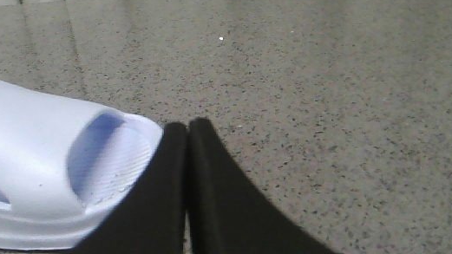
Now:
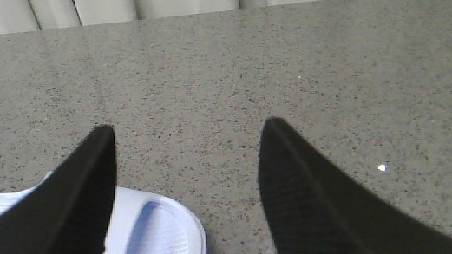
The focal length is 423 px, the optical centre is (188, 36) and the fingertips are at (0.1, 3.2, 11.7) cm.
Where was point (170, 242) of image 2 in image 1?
[131, 155]
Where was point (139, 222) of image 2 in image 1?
[92, 131]
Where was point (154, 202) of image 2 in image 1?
[116, 119]
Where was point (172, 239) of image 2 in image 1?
[133, 152]
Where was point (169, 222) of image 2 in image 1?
[133, 137]
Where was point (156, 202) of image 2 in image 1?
[119, 119]
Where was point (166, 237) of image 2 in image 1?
[126, 151]
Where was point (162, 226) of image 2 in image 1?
[124, 143]
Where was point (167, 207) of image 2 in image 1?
[132, 124]
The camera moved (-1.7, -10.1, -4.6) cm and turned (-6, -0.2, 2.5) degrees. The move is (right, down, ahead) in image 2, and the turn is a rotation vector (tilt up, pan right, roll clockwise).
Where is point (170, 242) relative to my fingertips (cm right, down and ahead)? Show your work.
In image 1: (131, 155)
Lens distortion: small
With the camera's turn undone = (131, 155) rotated by (6, 0.2, -2.5) degrees = (138, 111)
Shift in y = 111 - 242 = -131 px
Pixels from centre = 111 - 36 = 75 px
Depth = (focal length * move down - pixels from centre * move ahead) / shift = (423 * (-10.1) - 75 * (-4.6)) / (-131) = (-4272.3 - (-345)) / (-131) = -3927.3 / (-131) = 30.0 cm
Right of the camera: about -1.3 cm
Down from the camera: about 14.4 cm
From the fingertips = (right, down, depth) - fingertips = (-1.3, 14.4, 30.0) - (0.1, 3.2, 11.7) = (-1.4, 11.2, 18.3) cm
Would the fingertips close on that exact spot? no
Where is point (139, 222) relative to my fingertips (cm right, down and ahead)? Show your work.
In image 1: (92, 131)
Lens distortion: small
With the camera's turn undone = (92, 131) rotated by (6, 0.2, -2.5) degrees = (98, 89)
Shift in y = 89 - 222 = -133 px
Pixels from centre = 89 - 36 = 53 px
Depth = (focal length * move down - pixels from centre * move ahead) / shift = (423 * (-10.1) - 53 * (-4.6)) / (-133) = (-4272.3 - (-243.8)) / (-133) = -4028.5 / (-133) = 30.3 cm
Right of the camera = (x - centre x) * depth / focal length = (139 - 188) * 30.3 / 423 = -3.5 cm
Down from the camera = (y - centre y) * depth / focal length = (222 - 36) * 30.3 / 423 = 13.3 cm
From the fingertips = (right, down, depth) - fingertips = (-3.5, 13.3, 30.3) - (0.1, 3.2, 11.7) = (-3.6, 10.1, 18.6) cm
Would the fingertips close on that exact spot? no
